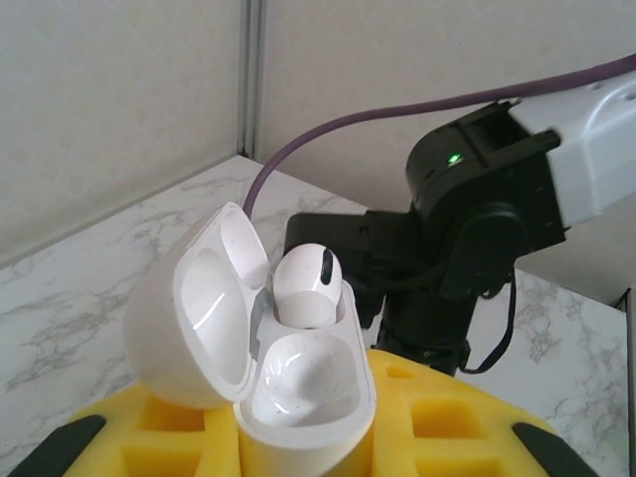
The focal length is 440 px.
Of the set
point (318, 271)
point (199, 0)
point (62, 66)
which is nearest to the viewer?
point (318, 271)

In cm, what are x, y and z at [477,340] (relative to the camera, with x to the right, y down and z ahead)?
(19.8, 12.6, 54.6)

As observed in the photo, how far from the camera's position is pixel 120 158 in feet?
2.179

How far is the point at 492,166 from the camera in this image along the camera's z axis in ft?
0.679

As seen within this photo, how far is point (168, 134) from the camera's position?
73.5cm

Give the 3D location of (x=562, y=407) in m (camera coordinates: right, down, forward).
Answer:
(0.266, 0.185, 0.479)

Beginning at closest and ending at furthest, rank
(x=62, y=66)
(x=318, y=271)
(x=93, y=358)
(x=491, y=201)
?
(x=318, y=271) → (x=491, y=201) → (x=93, y=358) → (x=62, y=66)

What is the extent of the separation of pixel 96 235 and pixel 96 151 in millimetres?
123

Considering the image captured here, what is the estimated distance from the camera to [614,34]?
558mm

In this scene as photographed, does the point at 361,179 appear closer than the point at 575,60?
No

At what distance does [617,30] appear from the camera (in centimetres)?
55.5

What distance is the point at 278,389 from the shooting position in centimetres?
7.0

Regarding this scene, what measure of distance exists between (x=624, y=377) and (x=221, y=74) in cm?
76.5

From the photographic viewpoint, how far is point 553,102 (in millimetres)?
223

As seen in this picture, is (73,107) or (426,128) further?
(426,128)

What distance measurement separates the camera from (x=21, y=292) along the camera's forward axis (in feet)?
1.644

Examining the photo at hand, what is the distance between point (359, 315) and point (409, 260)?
0.047m

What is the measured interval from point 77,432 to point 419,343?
23.8 cm

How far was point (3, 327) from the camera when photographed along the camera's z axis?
0.456 metres

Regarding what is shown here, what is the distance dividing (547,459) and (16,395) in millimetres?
479

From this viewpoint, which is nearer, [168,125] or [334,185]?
[168,125]

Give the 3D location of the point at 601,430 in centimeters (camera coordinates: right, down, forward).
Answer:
(29.7, 20.2, 46.2)

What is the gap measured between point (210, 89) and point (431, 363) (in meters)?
0.668
